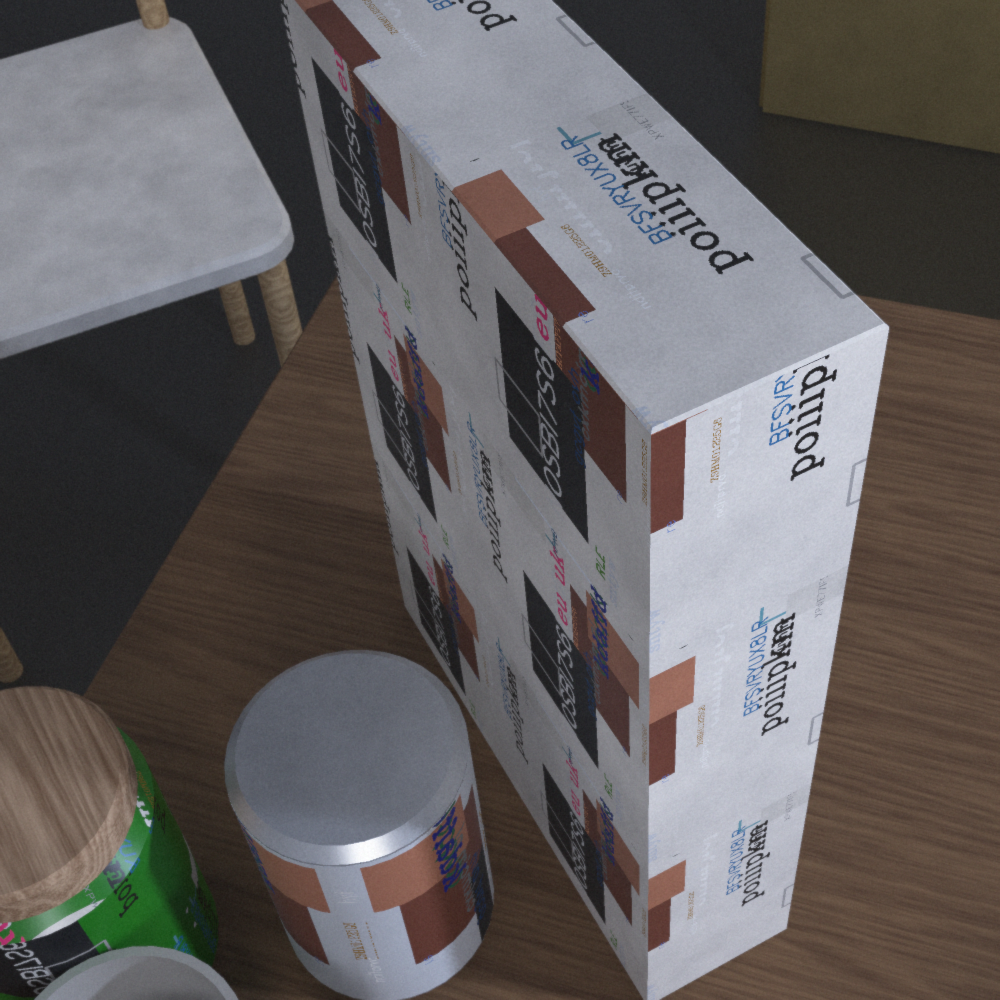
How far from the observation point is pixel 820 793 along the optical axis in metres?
0.557

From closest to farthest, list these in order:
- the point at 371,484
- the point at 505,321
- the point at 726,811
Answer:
the point at 505,321, the point at 726,811, the point at 371,484

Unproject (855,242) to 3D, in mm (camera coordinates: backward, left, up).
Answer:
(-1983, -462, 334)

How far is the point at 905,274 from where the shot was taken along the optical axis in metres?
1.939

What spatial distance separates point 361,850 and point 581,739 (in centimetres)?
7.1

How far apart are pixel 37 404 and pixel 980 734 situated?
1547 millimetres

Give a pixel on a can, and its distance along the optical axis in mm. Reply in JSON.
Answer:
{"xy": [365, 821], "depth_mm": 441}

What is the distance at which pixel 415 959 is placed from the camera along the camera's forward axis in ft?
1.622

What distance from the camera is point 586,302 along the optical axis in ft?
1.033

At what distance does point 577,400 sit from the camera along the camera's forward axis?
32.2 centimetres

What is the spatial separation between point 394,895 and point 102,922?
8.6 centimetres

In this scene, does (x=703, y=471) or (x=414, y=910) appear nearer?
(x=703, y=471)

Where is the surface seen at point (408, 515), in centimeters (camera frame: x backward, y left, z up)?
(-53.9, 3.2, -0.5)

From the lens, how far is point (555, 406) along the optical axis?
33.8 cm

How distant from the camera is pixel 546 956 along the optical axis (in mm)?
525

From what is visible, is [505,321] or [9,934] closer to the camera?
[505,321]

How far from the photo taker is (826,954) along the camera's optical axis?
51.9 cm

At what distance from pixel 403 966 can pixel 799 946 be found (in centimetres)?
13.6
